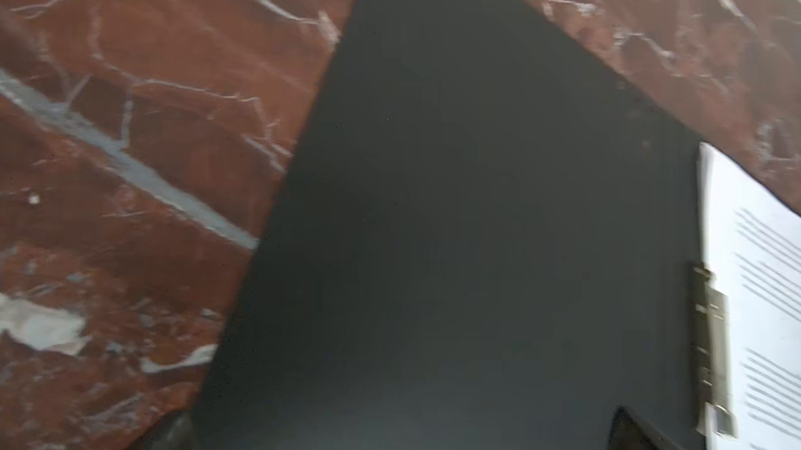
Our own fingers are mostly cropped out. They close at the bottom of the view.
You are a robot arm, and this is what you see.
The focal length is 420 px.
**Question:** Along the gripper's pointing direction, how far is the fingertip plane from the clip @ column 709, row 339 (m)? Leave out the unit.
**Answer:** 0.129

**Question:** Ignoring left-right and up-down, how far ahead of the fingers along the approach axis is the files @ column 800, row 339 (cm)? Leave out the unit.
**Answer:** 17.0

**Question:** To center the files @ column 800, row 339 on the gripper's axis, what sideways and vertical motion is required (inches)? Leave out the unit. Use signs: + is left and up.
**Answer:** -12.0, -5.7

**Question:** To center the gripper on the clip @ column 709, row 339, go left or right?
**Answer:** right

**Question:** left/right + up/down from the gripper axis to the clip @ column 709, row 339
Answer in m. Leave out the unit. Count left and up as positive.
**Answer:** -0.192, -0.102

